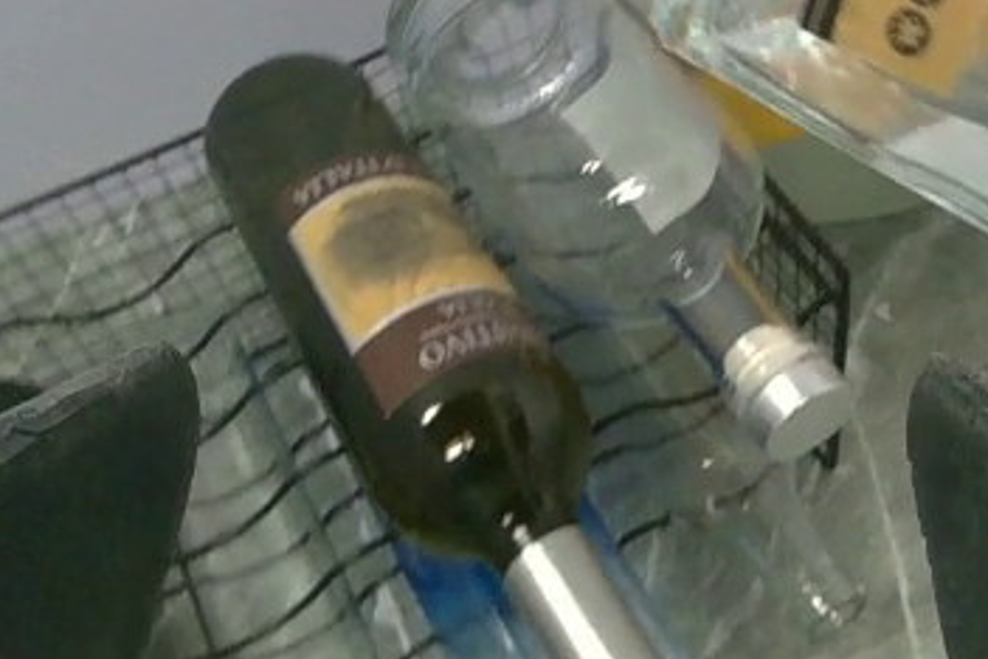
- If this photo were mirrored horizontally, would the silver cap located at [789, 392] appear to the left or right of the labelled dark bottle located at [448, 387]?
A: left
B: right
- A
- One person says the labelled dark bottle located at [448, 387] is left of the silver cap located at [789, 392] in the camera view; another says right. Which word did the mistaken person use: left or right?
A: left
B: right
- B
